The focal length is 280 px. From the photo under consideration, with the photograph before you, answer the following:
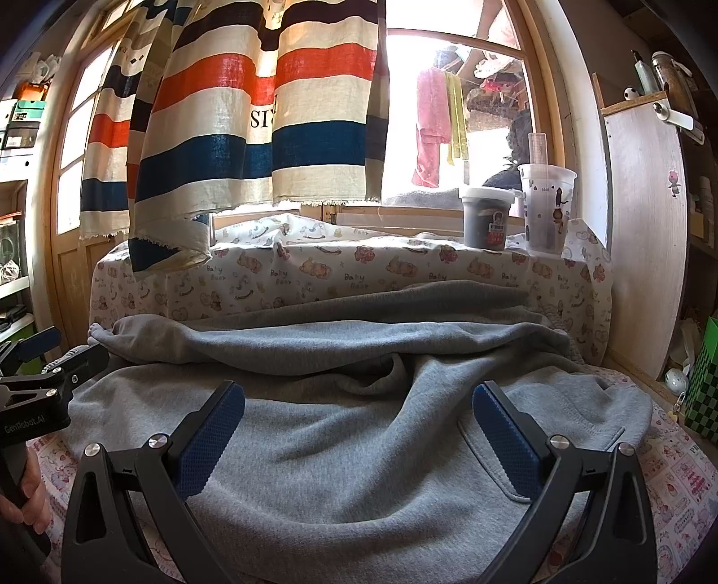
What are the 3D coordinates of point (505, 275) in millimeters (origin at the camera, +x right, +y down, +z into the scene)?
(249, -46, 418)

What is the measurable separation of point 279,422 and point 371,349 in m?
0.116

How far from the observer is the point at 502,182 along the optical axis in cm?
68.7

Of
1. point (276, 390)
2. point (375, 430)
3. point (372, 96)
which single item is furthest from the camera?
point (372, 96)

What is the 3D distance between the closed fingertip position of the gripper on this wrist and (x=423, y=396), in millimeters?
111

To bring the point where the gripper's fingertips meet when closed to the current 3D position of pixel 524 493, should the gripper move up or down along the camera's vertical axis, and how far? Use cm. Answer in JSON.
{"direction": "down", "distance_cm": 2.0}

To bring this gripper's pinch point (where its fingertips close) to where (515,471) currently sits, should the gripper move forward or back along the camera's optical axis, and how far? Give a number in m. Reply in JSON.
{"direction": "back", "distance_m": 0.065}

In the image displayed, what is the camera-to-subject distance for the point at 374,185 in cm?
34.5

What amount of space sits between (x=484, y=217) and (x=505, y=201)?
50mm

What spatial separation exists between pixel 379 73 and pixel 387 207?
288 millimetres

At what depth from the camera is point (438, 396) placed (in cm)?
21.6

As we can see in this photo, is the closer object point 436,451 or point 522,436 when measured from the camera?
point 522,436

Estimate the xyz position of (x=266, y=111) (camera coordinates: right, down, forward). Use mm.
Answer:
(-159, -327, 369)

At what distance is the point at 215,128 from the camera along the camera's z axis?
0.278 m

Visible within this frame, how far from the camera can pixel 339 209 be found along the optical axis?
0.555 meters

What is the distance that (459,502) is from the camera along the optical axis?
0.137 metres

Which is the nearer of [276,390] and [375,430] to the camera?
[375,430]

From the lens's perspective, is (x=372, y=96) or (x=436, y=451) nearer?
(x=436, y=451)

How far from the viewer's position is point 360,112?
1.027ft

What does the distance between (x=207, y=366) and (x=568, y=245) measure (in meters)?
0.647

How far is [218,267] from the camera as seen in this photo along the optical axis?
43.6cm

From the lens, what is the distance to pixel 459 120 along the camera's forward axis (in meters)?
0.873

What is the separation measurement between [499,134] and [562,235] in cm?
83.5

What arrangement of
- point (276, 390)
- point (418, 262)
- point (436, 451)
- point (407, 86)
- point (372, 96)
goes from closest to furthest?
point (436, 451) → point (276, 390) → point (372, 96) → point (418, 262) → point (407, 86)

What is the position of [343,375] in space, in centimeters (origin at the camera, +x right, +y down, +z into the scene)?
(-1.7, 7.6, 28.2)

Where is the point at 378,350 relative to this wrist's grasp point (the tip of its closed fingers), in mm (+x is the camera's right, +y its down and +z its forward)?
(19, 12, 147)

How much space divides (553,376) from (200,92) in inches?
23.12
